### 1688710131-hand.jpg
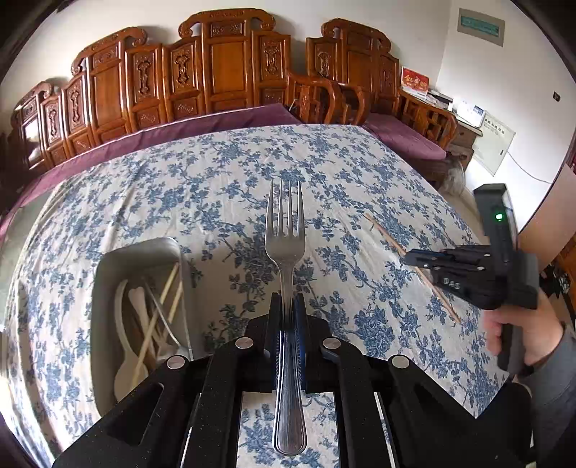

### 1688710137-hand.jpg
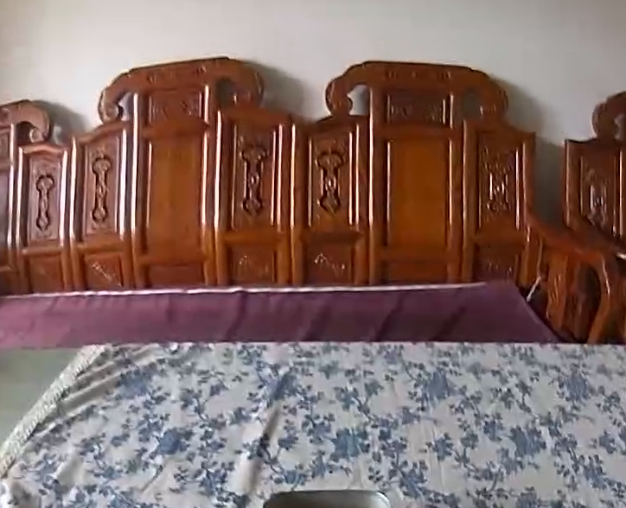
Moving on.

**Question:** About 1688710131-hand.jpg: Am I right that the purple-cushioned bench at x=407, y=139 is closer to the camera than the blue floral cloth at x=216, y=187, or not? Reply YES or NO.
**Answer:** NO

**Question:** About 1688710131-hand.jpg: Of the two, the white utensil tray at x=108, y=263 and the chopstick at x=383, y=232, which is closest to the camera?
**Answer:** the white utensil tray

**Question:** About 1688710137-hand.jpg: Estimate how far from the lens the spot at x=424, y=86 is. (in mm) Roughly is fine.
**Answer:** 1471 mm

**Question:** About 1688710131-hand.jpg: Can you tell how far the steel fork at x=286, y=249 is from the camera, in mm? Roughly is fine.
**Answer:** 148 mm

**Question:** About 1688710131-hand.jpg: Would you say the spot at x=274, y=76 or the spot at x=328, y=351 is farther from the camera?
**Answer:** the spot at x=274, y=76

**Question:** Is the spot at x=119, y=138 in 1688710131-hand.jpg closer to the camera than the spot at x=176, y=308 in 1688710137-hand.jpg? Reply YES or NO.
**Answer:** YES

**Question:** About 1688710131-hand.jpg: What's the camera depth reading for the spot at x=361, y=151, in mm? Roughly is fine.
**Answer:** 530 mm

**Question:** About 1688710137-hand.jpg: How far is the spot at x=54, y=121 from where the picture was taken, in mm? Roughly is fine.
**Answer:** 1608 mm

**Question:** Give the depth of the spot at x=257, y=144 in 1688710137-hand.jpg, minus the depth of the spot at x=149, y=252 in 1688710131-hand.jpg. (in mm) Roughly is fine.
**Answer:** 1290 mm

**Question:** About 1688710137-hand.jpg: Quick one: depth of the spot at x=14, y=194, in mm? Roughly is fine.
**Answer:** 1598 mm

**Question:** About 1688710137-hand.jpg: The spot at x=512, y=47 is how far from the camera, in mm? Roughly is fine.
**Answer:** 1455 mm

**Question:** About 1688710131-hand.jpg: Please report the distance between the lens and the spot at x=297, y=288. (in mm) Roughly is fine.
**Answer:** 267 mm

